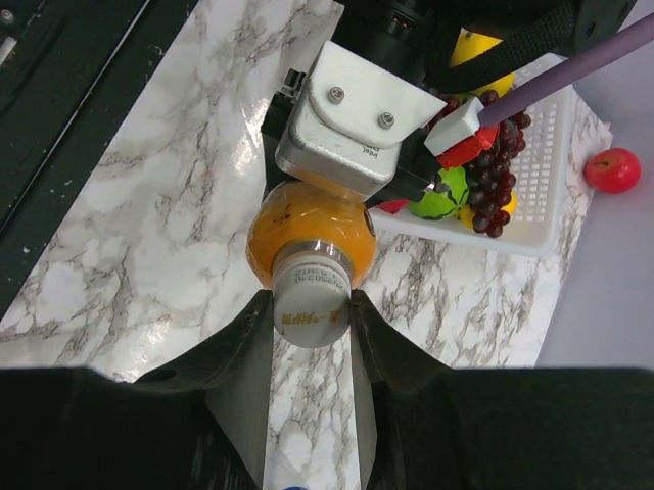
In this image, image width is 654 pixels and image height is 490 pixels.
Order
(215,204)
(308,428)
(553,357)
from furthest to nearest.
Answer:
(553,357)
(308,428)
(215,204)

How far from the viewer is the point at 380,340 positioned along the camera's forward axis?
94 millimetres

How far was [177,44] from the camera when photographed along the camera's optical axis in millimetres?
407

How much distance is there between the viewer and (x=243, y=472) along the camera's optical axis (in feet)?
0.26

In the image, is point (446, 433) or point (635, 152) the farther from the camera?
point (635, 152)

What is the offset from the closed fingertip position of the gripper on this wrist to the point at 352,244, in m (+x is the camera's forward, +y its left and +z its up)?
(0.019, -0.015, 0.021)

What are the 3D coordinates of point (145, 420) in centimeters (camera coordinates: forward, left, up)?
(4.6, 2.1, -2.0)

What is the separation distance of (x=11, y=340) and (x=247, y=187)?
0.853 feet

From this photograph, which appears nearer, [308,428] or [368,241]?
[368,241]

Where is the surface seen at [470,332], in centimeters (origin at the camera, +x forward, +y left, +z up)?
(60.6, -21.3, -12.9)

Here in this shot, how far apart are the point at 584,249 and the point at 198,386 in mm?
806

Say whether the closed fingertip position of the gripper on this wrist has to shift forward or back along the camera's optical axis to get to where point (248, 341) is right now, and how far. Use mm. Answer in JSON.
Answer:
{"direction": "back", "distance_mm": 54}

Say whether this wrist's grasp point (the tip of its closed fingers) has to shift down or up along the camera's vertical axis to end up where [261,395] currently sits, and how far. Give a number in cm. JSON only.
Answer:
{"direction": "down", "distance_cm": 1.9}

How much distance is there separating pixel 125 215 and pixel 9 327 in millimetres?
137

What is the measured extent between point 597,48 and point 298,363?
1.407ft

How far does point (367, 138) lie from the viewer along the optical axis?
14.1cm

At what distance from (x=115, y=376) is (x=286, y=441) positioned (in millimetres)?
208

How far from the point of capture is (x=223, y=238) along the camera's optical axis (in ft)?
1.43

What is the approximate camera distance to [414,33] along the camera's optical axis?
0.20m

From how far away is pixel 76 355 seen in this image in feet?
1.23

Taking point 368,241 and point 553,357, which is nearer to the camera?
point 368,241

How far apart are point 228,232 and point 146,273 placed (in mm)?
92

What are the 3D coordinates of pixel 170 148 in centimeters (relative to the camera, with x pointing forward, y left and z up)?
(40.7, 16.3, 10.1)

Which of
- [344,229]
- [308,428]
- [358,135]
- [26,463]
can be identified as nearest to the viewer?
[26,463]

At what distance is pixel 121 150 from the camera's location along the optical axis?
0.39 m

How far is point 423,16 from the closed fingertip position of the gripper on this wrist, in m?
0.15

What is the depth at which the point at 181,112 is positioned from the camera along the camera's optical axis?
41.1 cm
